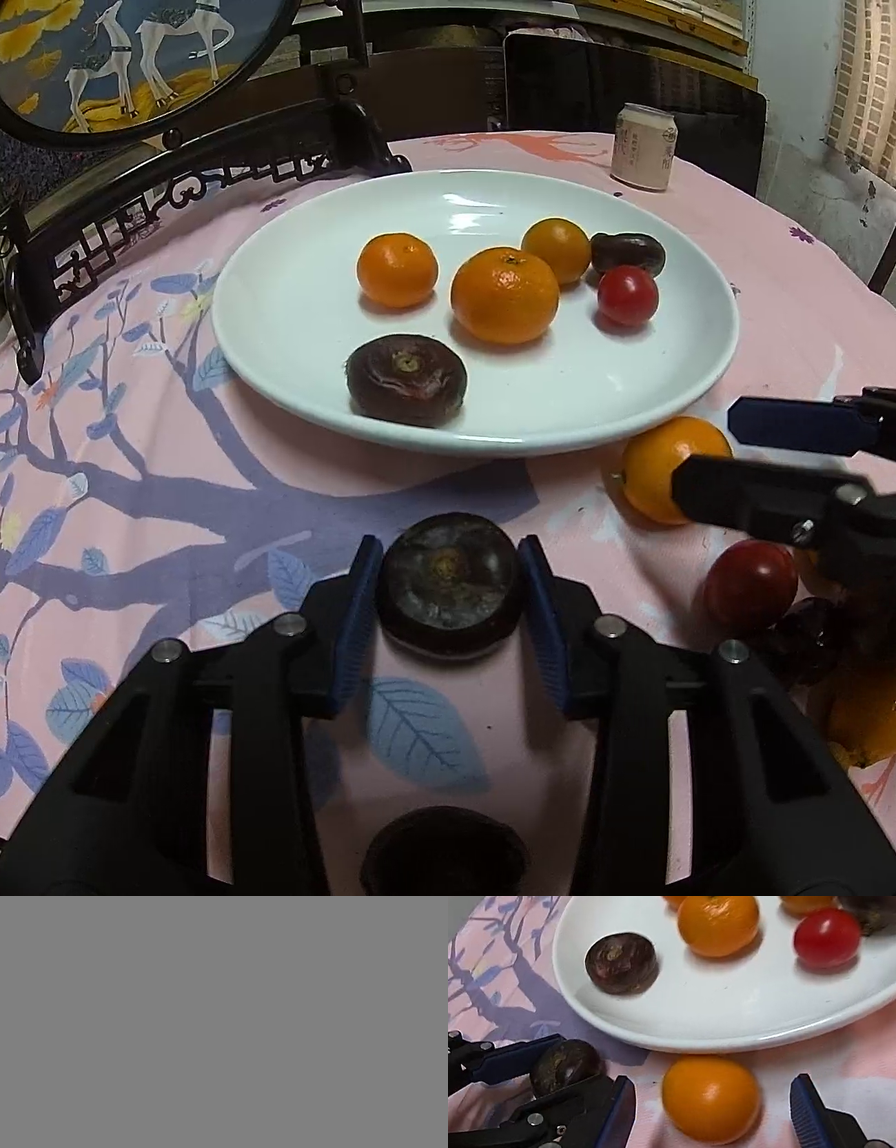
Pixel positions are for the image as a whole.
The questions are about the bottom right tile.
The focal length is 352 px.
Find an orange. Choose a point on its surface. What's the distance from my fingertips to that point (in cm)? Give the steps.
Where the fingertips would meet: pixel (718, 1090), depth ~ 12.9 cm
Orange: pixel (710, 1099), depth ~ 12.2 cm
Ahead = object depth - fingertip depth = 12.2 - 12.9 = -0.7 cm
Right of the fingertips ~ -0.3 cm
Down from the fingertips ~ 0.2 cm
Straight-line distance = sqrt(ahead**2 + right**2 + down**2) = sqrt((-0.7)**2 + (-0.3)**2 + 0.2**2) = 0.8 cm
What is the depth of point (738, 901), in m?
0.17
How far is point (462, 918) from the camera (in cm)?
103.1
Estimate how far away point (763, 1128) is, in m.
0.14
